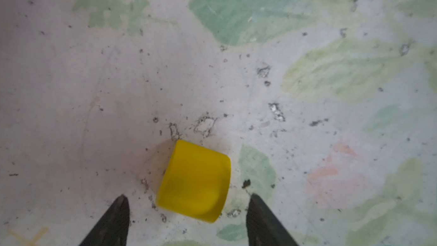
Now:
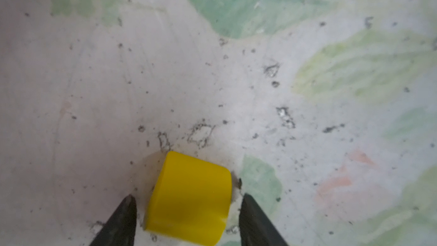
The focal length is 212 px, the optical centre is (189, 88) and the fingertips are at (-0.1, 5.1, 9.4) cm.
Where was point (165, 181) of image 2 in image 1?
[174, 167]
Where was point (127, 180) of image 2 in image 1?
[142, 165]
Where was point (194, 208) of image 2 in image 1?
[198, 191]
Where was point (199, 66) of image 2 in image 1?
[204, 68]
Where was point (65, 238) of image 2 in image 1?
[87, 216]
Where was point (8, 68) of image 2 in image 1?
[52, 69]
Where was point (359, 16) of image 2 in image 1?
[335, 28]
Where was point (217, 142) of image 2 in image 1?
[219, 133]
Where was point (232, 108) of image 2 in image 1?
[231, 103]
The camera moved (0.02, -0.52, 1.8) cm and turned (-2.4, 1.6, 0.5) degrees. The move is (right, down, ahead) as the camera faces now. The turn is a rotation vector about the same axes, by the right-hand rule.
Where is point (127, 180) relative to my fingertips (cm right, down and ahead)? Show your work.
In image 1: (142, 165)
Lens distortion: small
With the camera's turn undone = (142, 165) rotated by (2.4, -1.6, -0.5) degrees = (137, 156)
Shift in y = 156 − 180 = -24 px
Pixels from centre = 156 − 88 = 68 px
Depth = (focal length × move down − pixels from centre × move ahead) ÷ shift = (212 × (-0.52) − 68 × 1.8) ÷ (-24) = (-110.24 − 122.4) ÷ (-24) = -232.64 ÷ (-24) = 9.7 cm
Right of the camera ≈ -2.8 cm
Down from the camera ≈ 3.9 cm
Offset = (right, down, depth) − fingertips = (-2.8, 3.9, 9.7) − (-0.1, 5.1, 9.4) = (-2.7, -1.2, 0.3) cm
Is that point where the fingertips would close? maybe
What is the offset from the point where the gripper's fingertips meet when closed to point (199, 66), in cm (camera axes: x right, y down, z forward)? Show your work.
In image 1: (204, 68)
Lens distortion: small
With the camera's turn undone = (204, 68) rotated by (2.4, -1.6, -0.5) degrees = (198, 59)
Shift in y = 59 − 66 = -7 px, too small to triangulate
Depth by eye ≈ 8.0 cm
Right of the camera = (x − centre x) × depth ÷ focal length = (199 − 189) × 8.0 ÷ 212 = 0.4 cm
Down from the camera = (y − centre y) × depth ÷ focal length = (66 − 88) × 8.0 ÷ 212 = -0.8 cm
Offset = (right, down, depth) − fingertips = (0.4, -0.8, 8.0) − (-0.1, 5.1, 9.4) = (0.5, -5.9, -1.4) cm
Is that point where the fingertips would close? no
